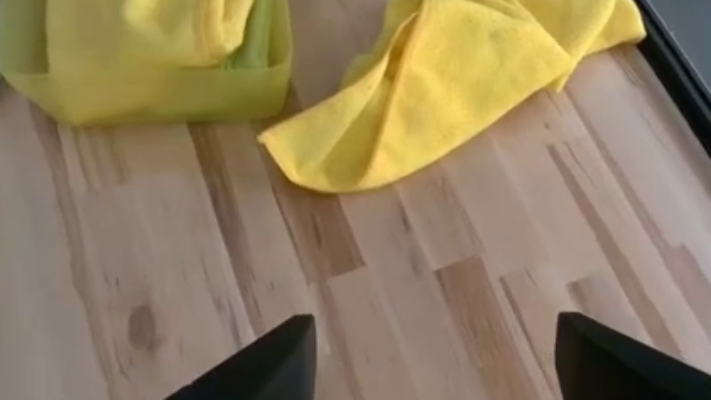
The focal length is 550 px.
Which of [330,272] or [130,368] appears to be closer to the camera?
[130,368]

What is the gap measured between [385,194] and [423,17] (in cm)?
13.5

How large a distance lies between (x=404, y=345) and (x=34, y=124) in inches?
12.43

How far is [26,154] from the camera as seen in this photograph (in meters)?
0.409

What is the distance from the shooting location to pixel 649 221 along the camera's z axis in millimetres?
432

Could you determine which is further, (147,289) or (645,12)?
(645,12)

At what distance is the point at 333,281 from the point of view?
1.266ft

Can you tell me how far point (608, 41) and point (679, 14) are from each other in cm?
174.4

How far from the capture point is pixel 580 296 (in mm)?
397

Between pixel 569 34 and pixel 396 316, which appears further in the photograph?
pixel 569 34

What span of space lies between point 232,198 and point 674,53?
0.417 meters

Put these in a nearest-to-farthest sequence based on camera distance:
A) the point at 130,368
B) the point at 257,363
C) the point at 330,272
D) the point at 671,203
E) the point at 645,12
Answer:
the point at 257,363
the point at 130,368
the point at 330,272
the point at 671,203
the point at 645,12

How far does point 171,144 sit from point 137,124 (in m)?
0.031

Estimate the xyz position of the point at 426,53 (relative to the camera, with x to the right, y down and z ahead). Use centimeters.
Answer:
(5.4, -11.0, 42.0)

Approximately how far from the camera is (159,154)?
0.419 meters

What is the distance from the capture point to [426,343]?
0.371 m

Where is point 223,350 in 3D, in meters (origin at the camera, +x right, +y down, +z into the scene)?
(-0.086, 0.099, 0.358)

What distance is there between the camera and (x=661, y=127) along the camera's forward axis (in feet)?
1.568

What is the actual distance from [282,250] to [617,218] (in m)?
0.266

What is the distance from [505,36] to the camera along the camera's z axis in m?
0.438

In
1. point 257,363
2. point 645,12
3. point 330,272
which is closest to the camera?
point 257,363

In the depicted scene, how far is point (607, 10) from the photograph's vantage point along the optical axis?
486mm

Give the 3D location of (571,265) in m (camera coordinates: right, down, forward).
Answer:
(0.166, 0.050, 0.408)
